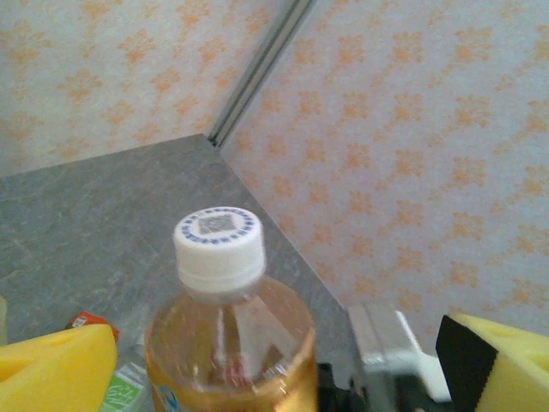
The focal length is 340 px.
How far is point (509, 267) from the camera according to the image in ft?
1.798

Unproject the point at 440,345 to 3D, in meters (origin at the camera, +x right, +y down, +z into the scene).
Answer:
(0.047, 0.038, 0.092)

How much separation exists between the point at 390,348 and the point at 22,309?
1.483 ft

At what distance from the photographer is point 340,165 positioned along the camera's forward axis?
0.670m

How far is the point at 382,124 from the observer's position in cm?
59.6

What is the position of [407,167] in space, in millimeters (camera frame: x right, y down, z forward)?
(242, -69, 595)

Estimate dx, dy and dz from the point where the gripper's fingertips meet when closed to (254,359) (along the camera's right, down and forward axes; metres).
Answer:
(-0.007, 0.019, 0.024)

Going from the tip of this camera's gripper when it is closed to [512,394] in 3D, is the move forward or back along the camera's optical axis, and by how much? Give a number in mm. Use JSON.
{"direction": "back", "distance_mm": 29}

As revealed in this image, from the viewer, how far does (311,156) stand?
701 mm

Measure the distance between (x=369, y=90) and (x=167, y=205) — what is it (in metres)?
0.414

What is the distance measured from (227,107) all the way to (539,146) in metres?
0.568

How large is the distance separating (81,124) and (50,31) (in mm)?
163

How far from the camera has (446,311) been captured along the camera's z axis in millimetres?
637

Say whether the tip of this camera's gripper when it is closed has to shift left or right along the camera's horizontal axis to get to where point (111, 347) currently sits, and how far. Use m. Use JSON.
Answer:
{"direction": "left", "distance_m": 0.046}

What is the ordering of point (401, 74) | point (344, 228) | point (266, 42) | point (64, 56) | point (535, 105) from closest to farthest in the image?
point (64, 56) < point (535, 105) < point (401, 74) < point (266, 42) < point (344, 228)

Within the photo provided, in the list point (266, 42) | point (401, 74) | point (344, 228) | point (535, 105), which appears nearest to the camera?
point (535, 105)

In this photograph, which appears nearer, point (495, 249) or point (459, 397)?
point (459, 397)

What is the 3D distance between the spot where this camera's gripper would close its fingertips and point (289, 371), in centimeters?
3.6

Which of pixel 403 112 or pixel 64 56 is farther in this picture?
pixel 403 112

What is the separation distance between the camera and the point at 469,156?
530 mm

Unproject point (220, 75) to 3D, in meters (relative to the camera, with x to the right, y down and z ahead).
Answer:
(-0.097, -0.253, 0.648)

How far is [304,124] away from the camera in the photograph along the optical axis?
0.686m

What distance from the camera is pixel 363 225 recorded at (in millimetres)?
683

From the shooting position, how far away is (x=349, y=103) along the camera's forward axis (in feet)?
2.024

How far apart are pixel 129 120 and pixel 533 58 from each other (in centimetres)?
61.1

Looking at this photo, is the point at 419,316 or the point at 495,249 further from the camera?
the point at 419,316

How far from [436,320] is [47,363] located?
719 millimetres
